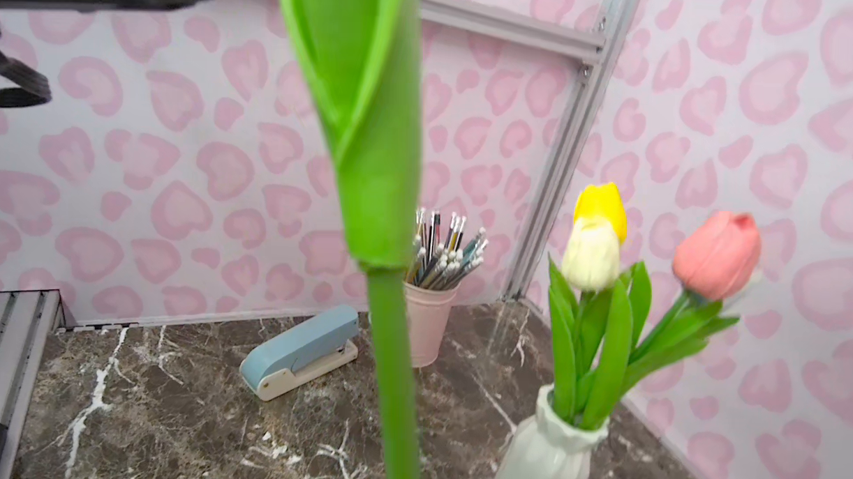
<question>In a horizontally flipped copy of this photo, which side would the white ribbed vase at pixel x=543, y=470 be on compared with the stapler at pixel x=315, y=345, left or right?</question>
<answer>Left.</answer>
<question>If the stapler at pixel x=315, y=345 slides left in the image, does the sideways gap between it and the white ribbed vase at pixel x=543, y=470 get smaller?</question>
<answer>No.</answer>
<question>In OpenGL-style texture coordinates with v = 0 at the bottom of the image, which has the smaller v, the stapler at pixel x=315, y=345 or the white ribbed vase at pixel x=543, y=470?</question>
<answer>The white ribbed vase.</answer>
<question>Assuming identical actual sizes, which would cover fewer pixels: the stapler at pixel x=315, y=345 or the white ribbed vase at pixel x=543, y=470?</question>
<answer>The stapler.</answer>
